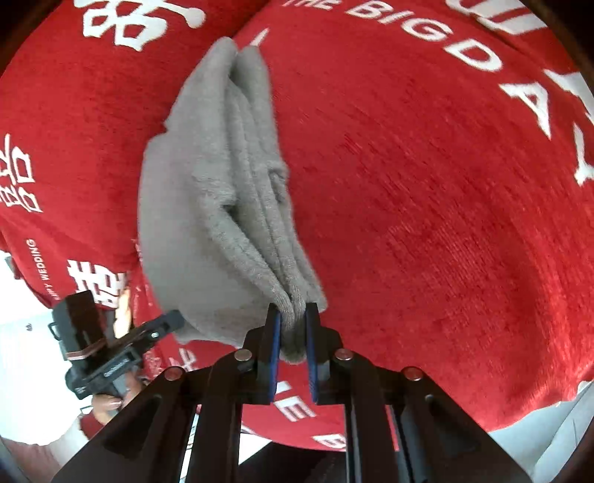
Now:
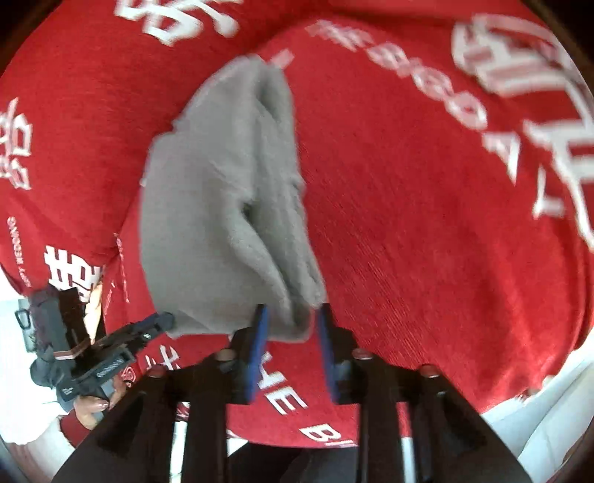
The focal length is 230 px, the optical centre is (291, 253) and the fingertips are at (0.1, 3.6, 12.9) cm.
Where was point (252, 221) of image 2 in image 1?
[238, 221]
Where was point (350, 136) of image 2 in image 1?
[339, 107]
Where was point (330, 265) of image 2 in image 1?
[329, 259]
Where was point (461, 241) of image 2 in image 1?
[486, 222]
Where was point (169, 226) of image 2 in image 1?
[165, 232]
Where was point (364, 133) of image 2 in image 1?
[355, 102]
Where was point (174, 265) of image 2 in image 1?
[174, 270]
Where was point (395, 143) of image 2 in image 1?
[391, 106]
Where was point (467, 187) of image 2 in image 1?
[489, 152]
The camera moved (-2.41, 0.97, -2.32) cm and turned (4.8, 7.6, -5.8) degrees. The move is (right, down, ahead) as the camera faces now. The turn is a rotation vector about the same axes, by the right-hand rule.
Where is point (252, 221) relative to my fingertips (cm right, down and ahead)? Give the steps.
In image 1: (238, 221)
Lens distortion: small
With the camera's turn undone = (238, 221) rotated by (-4.8, -7.6, 5.8) degrees = (208, 233)
Parallax in x = 208 - 252 = -44 px
Pixels from centre = 208 - 291 = -83 px
Depth = (focal length * move right - pixels from centre * move ahead) / parallax = (230 * (-2.41) - (-83) * (-2.32)) / (-44) = (-554.3 - 192.56) / (-44) = -746.86 / (-44) = 17.0 cm
Right of the camera = (x - centre x) * depth / focal length = (252 - 291) * 17.0 / 230 = -2.9 cm
Down from the camera = (y - centre y) * depth / focal length = (221 - 253) * 17.0 / 230 = -2.4 cm
From the fingertips = (right, down, depth) - fingertips = (-2.9, -2.4, 17.0) - (0.1, 3.6, 12.9) = (-3.0, -6.0, 4.1) cm
If I closed now, would that point be between the fingertips? no
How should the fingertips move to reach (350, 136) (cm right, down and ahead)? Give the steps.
In image 1: (339, 107)
Lens distortion: large, but it has little effect on this depth
With the camera's turn undone = (339, 107) rotated by (-4.8, -7.6, 5.8) degrees = (319, 139)
Parallax in x = 319 - 350 = -31 px
Pixels from centre = 319 - 291 = 28 px
Depth = (focal length * move right - pixels from centre * move ahead) / parallax = (230 * (-2.41) - 28 * (-2.32)) / (-31) = (-554.3 - (-64.96)) / (-31) = -489.34 / (-31) = 15.8 cm
Right of the camera: about 4.6 cm
Down from the camera: about -9.1 cm
From the fingertips = (right, down, depth) - fingertips = (4.6, -9.1, 15.8) - (0.1, 3.6, 12.9) = (4.5, -12.7, 2.9) cm
If I closed now, would that point be between the fingertips? no
